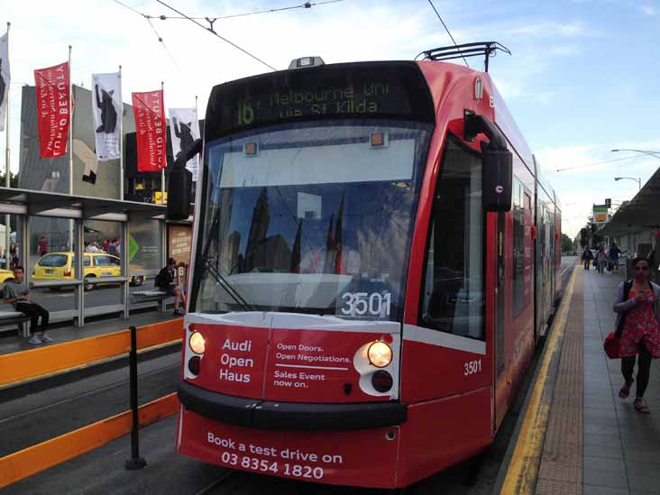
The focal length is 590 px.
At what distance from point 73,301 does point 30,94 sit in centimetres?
2671

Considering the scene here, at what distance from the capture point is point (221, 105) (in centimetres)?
462

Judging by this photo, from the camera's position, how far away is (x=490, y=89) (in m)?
5.31

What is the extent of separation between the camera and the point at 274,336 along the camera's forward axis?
3826 mm

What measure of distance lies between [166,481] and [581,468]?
10.8ft

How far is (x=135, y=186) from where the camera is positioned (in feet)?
155

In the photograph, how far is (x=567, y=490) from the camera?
4.27m

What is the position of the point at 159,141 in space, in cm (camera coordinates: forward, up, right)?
(2236, 405, -650)

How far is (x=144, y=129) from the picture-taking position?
72.4ft

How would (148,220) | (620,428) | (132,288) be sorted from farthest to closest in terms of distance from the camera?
1. (132,288)
2. (148,220)
3. (620,428)

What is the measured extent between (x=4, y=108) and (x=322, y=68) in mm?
14029

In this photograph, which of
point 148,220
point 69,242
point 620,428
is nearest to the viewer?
point 620,428

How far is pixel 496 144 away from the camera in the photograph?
13.4 ft

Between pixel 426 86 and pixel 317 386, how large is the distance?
215 cm

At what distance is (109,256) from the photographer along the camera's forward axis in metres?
23.1

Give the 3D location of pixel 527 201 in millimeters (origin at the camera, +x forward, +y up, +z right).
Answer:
(7520, 588, 2520)

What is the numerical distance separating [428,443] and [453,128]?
2155 mm

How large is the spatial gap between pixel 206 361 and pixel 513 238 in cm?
344

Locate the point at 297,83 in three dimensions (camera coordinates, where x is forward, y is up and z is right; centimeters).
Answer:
(432, 121, -24)

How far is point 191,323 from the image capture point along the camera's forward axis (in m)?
4.21

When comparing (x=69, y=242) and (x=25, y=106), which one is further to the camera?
(x=25, y=106)

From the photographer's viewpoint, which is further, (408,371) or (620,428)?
(620,428)

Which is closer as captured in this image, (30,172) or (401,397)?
(401,397)
